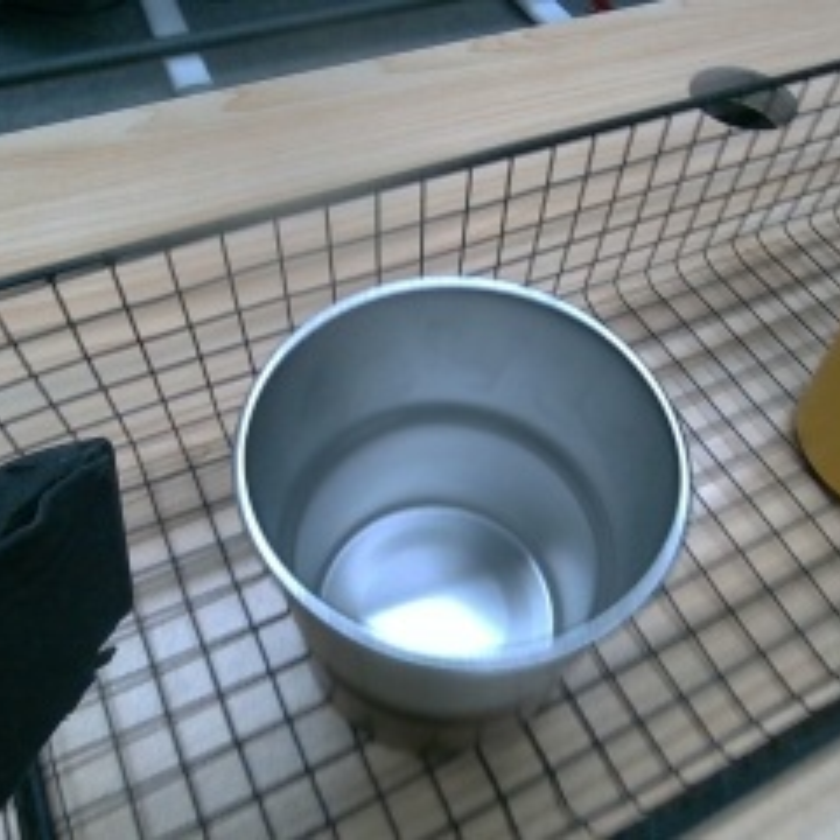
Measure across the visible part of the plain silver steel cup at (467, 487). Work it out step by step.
True size ≈ 7.8 cm
Opposite edges: (369, 290), (558, 669)
Size in pixels = √((558 - 369)² + (669 - 290)²) = 424 px
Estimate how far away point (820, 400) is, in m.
0.22
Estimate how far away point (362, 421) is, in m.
0.17
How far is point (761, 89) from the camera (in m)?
0.21
